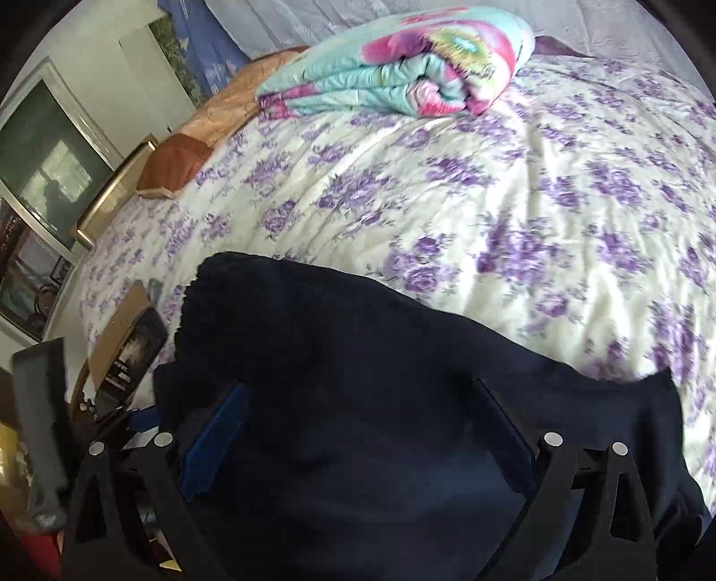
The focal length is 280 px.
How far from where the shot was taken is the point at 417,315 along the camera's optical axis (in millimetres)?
126

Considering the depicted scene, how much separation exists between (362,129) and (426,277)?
23.6 cm

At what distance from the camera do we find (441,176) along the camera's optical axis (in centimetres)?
20.2

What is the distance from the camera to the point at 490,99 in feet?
0.718

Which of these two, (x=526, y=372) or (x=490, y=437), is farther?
(x=526, y=372)

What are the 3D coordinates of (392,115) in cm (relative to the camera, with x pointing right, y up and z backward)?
(4.3, 24.0, -28.8)

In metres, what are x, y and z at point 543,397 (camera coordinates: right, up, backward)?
(0.085, -0.044, -0.100)

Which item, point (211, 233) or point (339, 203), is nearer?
point (339, 203)

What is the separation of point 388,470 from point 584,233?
0.210m

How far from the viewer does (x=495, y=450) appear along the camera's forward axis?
7.9 centimetres

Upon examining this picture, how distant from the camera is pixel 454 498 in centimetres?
9.6

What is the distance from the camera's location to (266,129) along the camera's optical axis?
0.392 metres

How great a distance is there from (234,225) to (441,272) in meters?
0.229

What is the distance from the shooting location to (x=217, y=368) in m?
0.133

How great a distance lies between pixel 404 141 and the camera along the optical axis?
0.815 ft

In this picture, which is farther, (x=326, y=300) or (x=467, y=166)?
(x=467, y=166)

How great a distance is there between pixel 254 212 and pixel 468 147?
228 millimetres

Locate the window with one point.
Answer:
[49,148]
